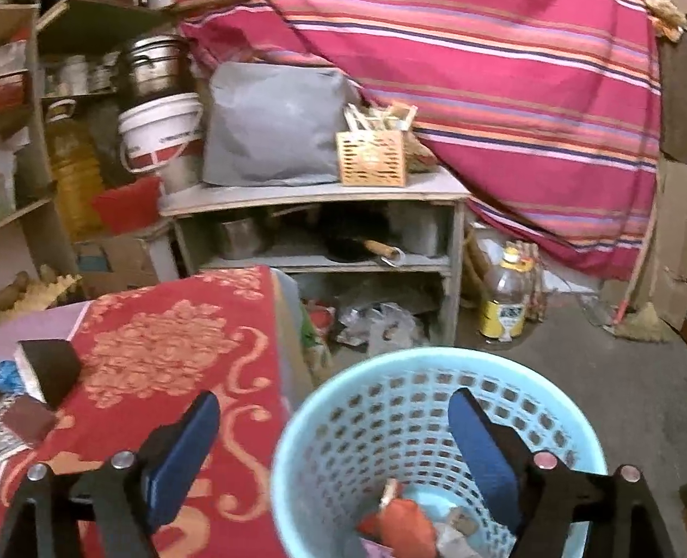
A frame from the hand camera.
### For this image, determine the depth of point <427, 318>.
104 centimeters.

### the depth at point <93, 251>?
76 centimeters.

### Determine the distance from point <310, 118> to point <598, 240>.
114 centimeters.

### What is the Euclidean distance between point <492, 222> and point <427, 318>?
43 centimeters.

